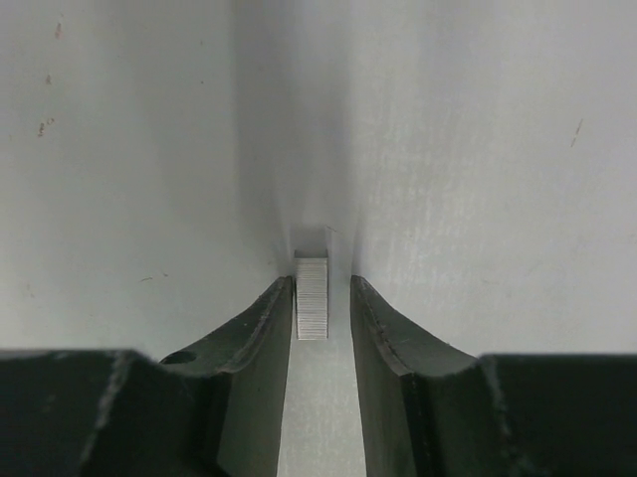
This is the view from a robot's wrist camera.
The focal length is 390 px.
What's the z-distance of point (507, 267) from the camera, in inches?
Approximately 6.1 in.

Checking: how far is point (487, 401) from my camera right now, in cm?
I'd estimate 3.3 cm.

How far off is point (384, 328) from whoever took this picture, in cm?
It's about 9.3 cm away.

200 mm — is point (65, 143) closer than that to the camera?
yep

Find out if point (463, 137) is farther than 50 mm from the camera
yep

